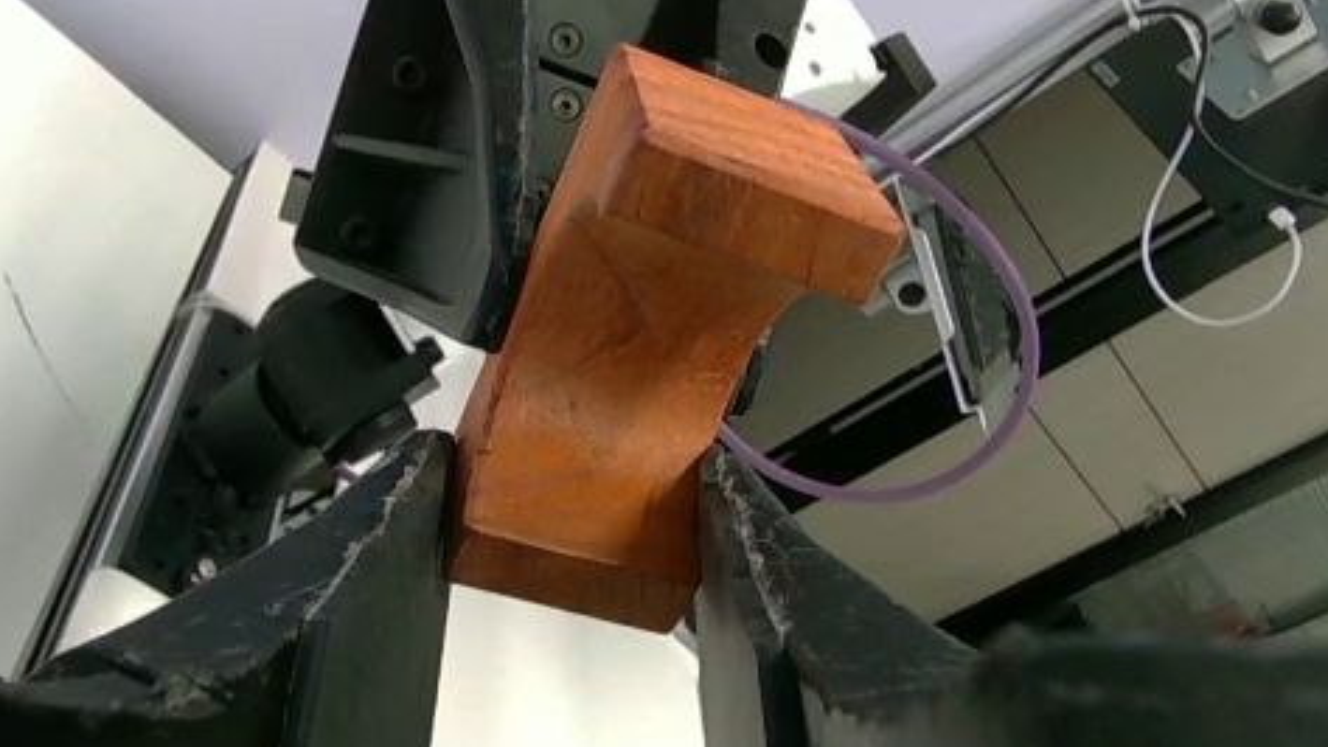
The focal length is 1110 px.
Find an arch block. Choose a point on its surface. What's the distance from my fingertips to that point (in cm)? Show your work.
Where the fingertips would meet: at (572, 468), depth ≈ 14.9 cm
Arch block: at (649, 335), depth ≈ 13.1 cm
Forward = object depth - fingertip depth = 13.1 - 14.9 = -1.8 cm
Right of the fingertips ≈ 1.0 cm
Down from the fingertips ≈ -1.8 cm
Distance = √(forward² + right² + down²) = √((-1.8)² + 1.0² + (-1.8)²) = 2.7 cm
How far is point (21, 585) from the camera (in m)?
0.472
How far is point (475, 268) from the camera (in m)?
0.151
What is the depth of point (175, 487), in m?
0.552
